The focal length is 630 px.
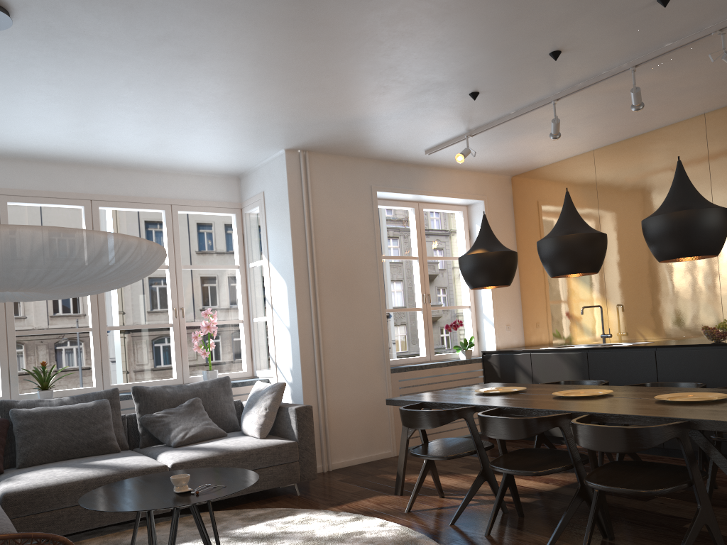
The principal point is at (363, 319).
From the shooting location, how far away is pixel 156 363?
5292 cm

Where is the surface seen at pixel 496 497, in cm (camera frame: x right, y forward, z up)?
(75, 355, -101)

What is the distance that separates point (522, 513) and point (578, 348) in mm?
2273

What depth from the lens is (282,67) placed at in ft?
12.4

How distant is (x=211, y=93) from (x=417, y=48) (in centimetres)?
137

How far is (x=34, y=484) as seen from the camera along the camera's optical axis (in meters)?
3.70

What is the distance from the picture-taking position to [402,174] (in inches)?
241

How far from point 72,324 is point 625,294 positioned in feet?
181

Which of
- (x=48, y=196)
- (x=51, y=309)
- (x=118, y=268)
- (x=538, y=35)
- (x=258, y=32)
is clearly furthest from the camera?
(x=51, y=309)

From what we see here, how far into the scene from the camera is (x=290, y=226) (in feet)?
17.7

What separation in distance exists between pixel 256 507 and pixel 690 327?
3.95 metres

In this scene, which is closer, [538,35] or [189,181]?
[538,35]

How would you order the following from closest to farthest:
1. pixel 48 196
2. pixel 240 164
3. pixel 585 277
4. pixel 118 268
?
pixel 118 268 → pixel 48 196 → pixel 240 164 → pixel 585 277

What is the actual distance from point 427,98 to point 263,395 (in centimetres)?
251

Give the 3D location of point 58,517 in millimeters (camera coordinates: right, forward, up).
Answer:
(-1796, 3698, -1167)

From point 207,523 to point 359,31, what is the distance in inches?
122

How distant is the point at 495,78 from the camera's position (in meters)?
4.19

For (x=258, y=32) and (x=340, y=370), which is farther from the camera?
(x=340, y=370)

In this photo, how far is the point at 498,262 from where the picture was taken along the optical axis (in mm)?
4207

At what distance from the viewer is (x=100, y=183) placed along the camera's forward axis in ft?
17.8

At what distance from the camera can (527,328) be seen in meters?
6.93

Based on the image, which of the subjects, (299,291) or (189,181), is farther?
(189,181)

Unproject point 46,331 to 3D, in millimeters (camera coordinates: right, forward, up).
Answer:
(-2581, 5112, -92)
